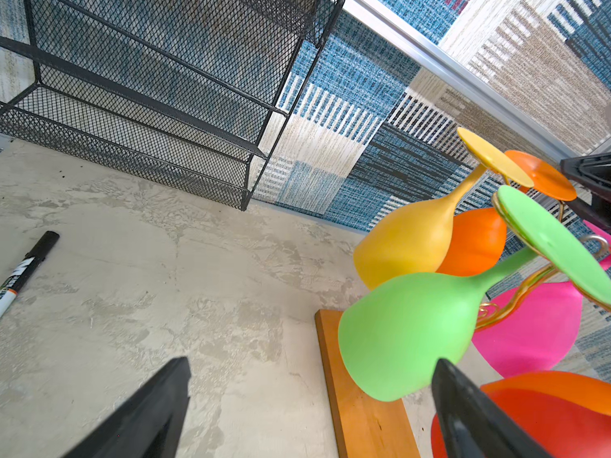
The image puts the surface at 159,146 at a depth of 46.9 centimetres.
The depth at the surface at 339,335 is 24.6 centimetres.
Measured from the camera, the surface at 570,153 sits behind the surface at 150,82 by 11.7 centimetres.
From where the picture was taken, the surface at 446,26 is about 43.4 centimetres away.
